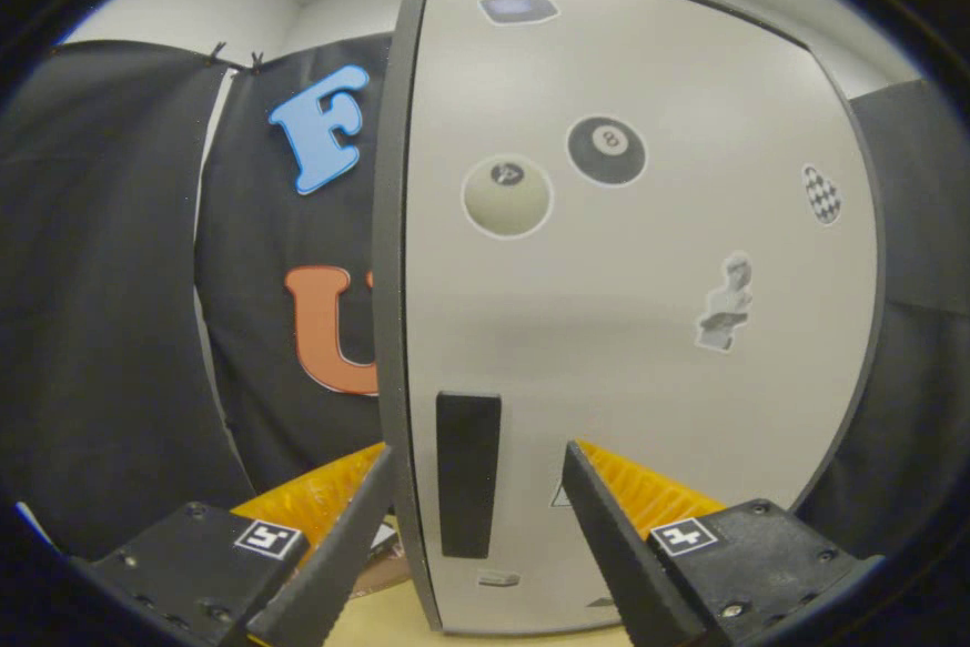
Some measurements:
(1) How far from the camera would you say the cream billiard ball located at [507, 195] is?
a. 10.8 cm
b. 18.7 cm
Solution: b. 18.7 cm
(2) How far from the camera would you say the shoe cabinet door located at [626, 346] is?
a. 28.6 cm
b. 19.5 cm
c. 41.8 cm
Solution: b. 19.5 cm
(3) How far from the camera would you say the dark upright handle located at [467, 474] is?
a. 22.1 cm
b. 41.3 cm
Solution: a. 22.1 cm
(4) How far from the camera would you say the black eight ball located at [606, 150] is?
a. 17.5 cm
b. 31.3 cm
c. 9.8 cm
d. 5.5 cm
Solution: a. 17.5 cm
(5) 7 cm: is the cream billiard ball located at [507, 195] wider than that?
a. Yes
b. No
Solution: b. No
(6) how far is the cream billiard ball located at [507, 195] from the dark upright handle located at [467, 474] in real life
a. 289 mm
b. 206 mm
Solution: b. 206 mm
